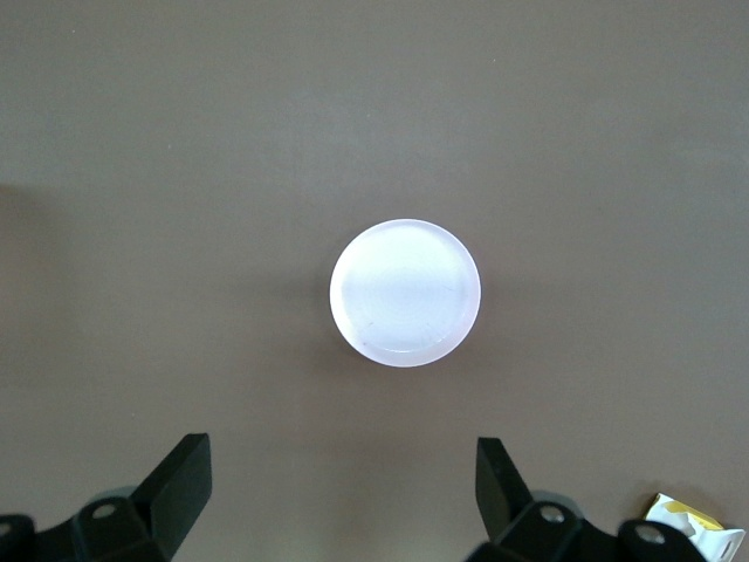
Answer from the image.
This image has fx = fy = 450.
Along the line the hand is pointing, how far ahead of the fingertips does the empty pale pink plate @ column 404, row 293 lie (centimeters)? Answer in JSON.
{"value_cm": 41}
